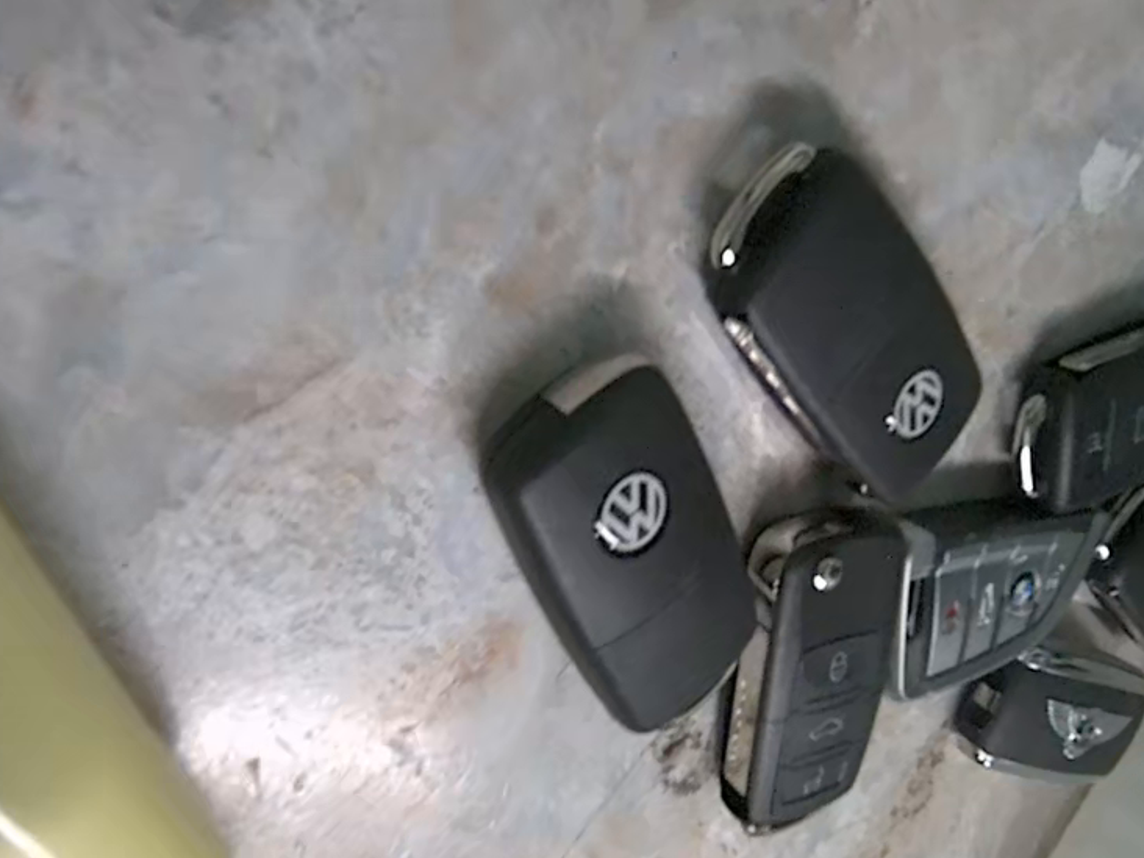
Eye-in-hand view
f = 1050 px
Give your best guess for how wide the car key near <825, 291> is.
3.5 centimeters
